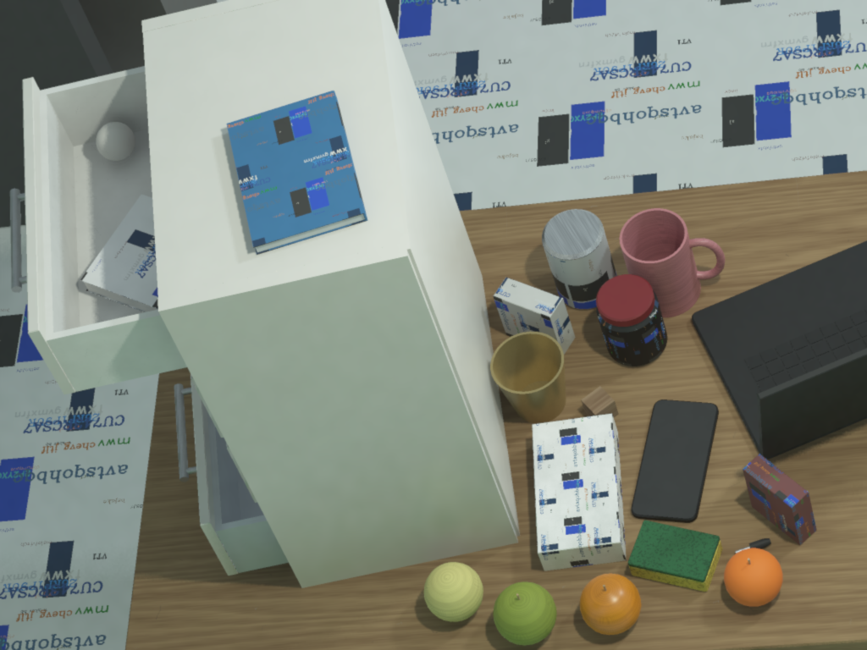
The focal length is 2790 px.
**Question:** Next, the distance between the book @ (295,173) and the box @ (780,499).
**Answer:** 0.66 metres

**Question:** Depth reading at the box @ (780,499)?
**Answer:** 3.05 metres

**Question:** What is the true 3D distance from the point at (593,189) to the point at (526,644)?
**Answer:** 1.31 metres

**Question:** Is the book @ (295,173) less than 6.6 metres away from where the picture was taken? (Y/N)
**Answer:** Y

